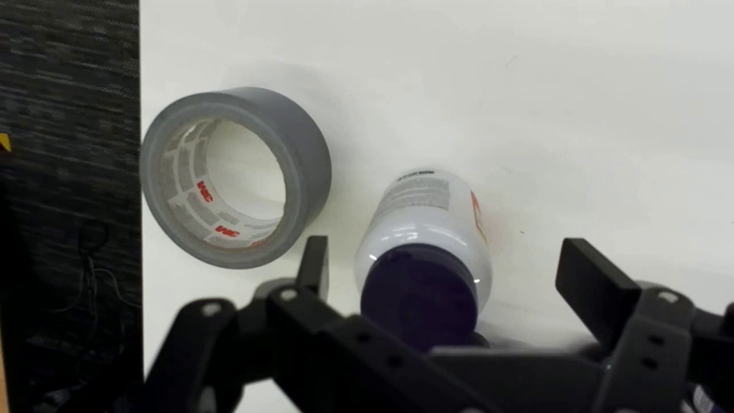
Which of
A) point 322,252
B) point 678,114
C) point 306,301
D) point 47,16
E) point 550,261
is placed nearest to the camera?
point 306,301

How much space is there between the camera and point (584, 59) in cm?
22.8

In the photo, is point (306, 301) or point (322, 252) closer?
point (306, 301)

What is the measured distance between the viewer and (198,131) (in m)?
0.256

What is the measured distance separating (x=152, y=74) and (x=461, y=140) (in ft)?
0.670

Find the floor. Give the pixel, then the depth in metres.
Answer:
[69, 144], 1.197 metres

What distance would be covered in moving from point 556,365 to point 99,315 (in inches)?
61.54

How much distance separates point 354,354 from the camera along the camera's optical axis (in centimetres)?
8.5

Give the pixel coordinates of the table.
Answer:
[545,115]

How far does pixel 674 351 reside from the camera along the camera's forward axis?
0.087m

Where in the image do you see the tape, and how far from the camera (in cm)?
[307, 167], 22.8 cm

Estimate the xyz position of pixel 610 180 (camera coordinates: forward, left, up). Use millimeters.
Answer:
(244, -141, 15)

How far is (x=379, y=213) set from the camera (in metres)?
0.213

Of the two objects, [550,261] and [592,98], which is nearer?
[592,98]

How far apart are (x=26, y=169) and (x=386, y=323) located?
4.897 ft

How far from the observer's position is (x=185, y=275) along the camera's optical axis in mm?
320

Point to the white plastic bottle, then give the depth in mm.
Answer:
(424, 223), 178 mm

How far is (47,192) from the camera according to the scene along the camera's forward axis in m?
1.259

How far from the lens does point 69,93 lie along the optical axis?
1.151 meters

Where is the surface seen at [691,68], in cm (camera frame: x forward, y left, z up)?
(22.1, -17.0, 7.2)

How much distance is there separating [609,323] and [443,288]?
5.6 cm
